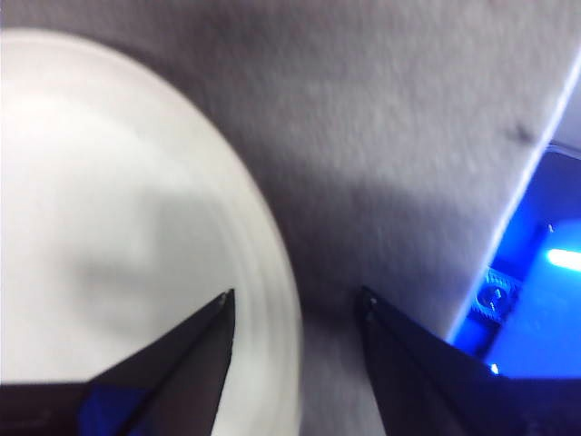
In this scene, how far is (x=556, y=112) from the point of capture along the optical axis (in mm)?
119

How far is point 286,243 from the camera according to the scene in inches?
5.53

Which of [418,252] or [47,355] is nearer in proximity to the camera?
[418,252]

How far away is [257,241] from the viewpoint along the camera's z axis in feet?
0.449

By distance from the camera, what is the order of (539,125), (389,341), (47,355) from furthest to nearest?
(47,355), (539,125), (389,341)

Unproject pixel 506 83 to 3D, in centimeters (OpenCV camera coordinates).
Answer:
(6.2, -4.0, 12.2)

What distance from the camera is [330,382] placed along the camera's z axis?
5.46 inches

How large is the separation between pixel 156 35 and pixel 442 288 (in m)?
0.132

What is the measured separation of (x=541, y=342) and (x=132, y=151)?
0.148m

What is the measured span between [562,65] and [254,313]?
0.112 metres

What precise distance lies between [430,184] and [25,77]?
14.8cm

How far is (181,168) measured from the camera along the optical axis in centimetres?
14.3

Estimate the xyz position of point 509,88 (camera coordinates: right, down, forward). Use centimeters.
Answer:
(6.2, -3.8, 12.2)

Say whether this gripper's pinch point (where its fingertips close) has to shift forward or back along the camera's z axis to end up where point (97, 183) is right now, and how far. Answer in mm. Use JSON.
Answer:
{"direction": "forward", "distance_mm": 20}

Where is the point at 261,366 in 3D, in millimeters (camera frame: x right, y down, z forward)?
(-12, 49, 138)

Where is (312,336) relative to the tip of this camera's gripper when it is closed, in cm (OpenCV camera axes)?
(0.5, 1.3, 0.7)

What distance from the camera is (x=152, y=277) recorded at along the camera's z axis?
0.150 metres

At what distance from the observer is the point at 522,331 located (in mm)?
125

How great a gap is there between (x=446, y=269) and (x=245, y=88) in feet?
0.293

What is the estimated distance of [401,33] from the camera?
129 millimetres

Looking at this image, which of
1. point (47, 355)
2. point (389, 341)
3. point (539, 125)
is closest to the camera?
point (389, 341)

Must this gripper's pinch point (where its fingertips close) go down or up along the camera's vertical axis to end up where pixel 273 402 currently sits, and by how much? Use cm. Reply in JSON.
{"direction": "down", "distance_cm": 3.4}

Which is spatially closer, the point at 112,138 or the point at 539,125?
the point at 539,125

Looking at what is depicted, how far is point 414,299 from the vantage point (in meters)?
0.131

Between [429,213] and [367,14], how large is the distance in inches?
2.60

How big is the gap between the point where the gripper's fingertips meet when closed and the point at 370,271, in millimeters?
26

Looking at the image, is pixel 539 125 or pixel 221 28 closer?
pixel 539 125
